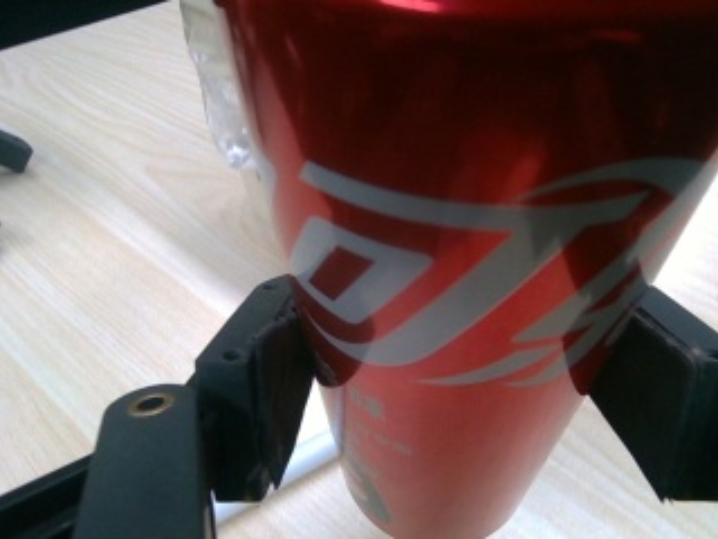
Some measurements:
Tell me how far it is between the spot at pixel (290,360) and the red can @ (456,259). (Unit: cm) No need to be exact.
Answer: About 5cm
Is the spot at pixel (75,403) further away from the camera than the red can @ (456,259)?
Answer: Yes
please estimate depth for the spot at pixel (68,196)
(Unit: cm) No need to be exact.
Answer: About 34cm
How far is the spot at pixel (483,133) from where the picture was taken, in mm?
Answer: About 40mm
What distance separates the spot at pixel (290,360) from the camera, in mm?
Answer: About 86mm
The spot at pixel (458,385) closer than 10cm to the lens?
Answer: Yes
